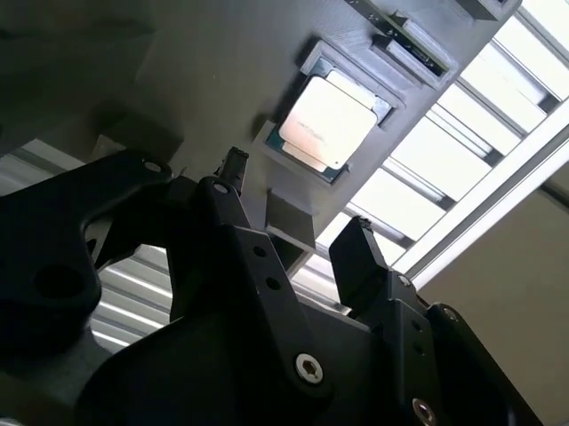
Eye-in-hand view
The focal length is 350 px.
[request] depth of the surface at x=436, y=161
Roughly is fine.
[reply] approximately 22 centimetres
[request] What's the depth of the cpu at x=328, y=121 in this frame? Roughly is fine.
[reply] approximately 19 centimetres
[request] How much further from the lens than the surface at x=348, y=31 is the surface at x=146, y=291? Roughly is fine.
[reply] approximately 10 centimetres
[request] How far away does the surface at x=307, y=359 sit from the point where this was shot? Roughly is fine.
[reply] approximately 6 centimetres
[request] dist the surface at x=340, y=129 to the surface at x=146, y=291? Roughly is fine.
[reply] approximately 20 centimetres
